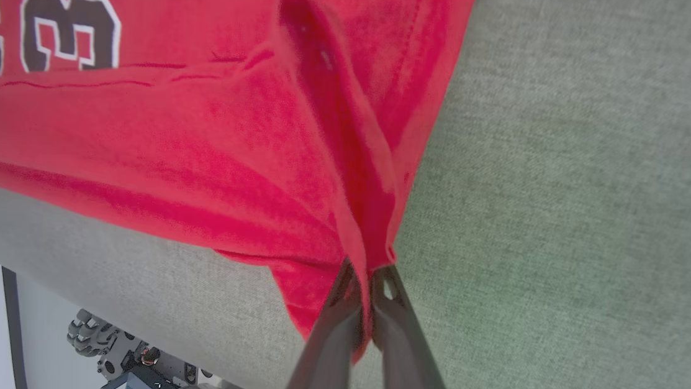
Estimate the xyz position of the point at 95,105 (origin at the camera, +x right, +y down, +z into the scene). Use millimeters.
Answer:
(-109, -39, 137)

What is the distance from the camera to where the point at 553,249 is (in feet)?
0.32

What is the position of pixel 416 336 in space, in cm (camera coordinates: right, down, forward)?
(1.6, 3.1, 6.5)

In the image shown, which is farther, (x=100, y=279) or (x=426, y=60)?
(x=100, y=279)

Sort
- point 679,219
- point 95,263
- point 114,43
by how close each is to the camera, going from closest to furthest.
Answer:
point 679,219
point 114,43
point 95,263

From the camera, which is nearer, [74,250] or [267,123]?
[267,123]

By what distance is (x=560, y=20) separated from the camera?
8.8 centimetres

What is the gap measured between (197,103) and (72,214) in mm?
129

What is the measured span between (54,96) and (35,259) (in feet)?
0.45

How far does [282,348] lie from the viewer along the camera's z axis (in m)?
0.15

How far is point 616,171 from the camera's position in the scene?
0.293 feet

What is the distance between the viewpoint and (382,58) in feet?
0.32

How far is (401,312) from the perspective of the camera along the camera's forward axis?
72mm

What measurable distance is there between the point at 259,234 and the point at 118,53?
0.10 metres

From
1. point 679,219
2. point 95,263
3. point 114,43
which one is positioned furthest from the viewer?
point 95,263

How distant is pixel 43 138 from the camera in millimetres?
155

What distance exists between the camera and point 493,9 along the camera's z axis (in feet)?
0.31

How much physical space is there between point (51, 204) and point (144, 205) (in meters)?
0.07

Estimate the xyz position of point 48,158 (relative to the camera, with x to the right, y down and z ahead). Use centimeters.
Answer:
(-15.0, -1.8, 15.8)

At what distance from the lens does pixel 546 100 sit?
0.09 metres

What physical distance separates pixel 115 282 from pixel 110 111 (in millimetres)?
106

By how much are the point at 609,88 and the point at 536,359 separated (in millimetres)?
96

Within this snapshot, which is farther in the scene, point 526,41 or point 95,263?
point 95,263
